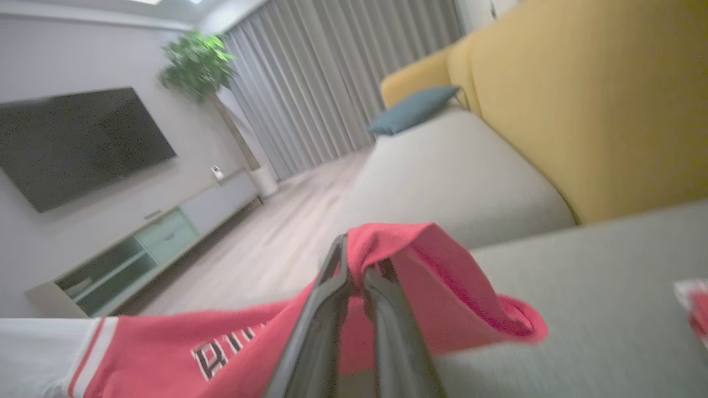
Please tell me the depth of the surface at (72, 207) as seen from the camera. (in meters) ~1.87 metres
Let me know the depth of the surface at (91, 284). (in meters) ~1.69 metres
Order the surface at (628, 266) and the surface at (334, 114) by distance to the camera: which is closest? the surface at (628, 266)
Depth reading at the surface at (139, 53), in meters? ~2.63 metres
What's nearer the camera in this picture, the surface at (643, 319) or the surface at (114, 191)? the surface at (643, 319)
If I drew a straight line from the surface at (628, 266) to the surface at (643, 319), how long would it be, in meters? ~0.07 metres
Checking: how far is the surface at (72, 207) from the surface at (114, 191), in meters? ~0.32 metres
